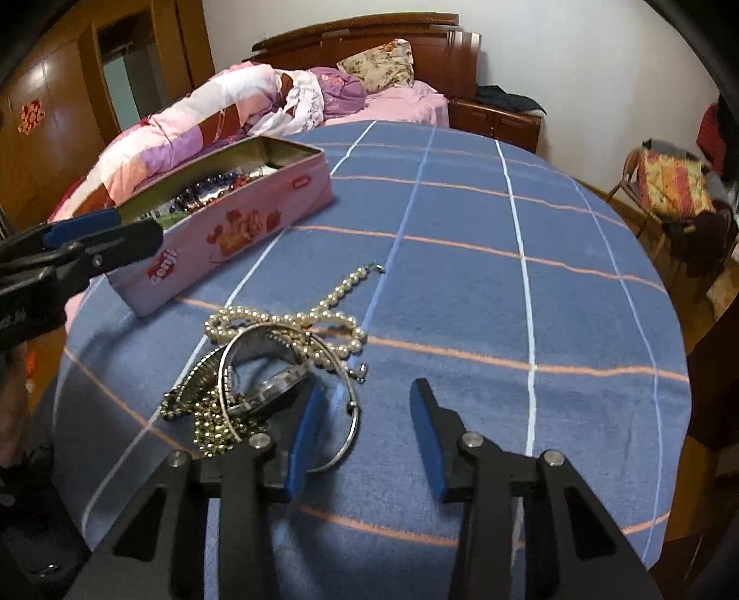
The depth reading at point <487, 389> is 12.0 centimeters.
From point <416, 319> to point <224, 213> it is 14.8 centimeters.
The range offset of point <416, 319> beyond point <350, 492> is 5.4 centimeters.
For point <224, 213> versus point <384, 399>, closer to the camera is point <384, 399>.
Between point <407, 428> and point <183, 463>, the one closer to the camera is point <183, 463>.
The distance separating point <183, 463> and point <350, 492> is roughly 6.5 centimeters.
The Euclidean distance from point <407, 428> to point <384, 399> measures 1.7 centimeters.
